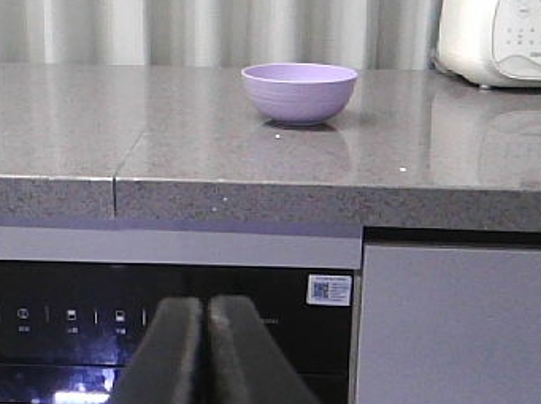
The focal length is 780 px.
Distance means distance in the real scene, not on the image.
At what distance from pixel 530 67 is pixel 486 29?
7.9cm

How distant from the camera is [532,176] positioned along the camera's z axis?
0.748m

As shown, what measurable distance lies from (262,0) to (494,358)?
0.742m

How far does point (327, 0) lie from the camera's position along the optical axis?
4.296 ft

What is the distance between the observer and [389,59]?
53.17 inches

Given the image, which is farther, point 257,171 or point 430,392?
point 430,392

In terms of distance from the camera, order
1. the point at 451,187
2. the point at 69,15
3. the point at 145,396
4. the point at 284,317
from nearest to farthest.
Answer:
the point at 145,396 < the point at 451,187 < the point at 284,317 < the point at 69,15

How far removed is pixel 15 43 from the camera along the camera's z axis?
4.381 ft

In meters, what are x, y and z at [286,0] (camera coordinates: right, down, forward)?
(0.026, -0.330, 1.281)

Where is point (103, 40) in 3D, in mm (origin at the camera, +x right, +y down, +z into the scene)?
(-286, -279, 1330)

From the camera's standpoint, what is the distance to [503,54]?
3.608 feet

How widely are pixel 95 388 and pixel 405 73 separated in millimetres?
737

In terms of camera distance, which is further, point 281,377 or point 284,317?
point 284,317

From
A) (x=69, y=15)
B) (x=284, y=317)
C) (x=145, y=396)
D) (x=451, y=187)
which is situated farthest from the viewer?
(x=69, y=15)

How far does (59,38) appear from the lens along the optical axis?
1304 millimetres

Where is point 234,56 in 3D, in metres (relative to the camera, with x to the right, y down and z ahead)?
(-0.062, -0.249, 1.332)

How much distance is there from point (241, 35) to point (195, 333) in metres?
1.258

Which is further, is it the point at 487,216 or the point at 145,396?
the point at 487,216

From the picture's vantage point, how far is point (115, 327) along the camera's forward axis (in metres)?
0.770

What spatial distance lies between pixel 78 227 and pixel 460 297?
0.361m

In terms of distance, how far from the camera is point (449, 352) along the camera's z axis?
2.548ft

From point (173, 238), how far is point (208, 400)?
636 millimetres

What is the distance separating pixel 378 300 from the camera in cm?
75.9
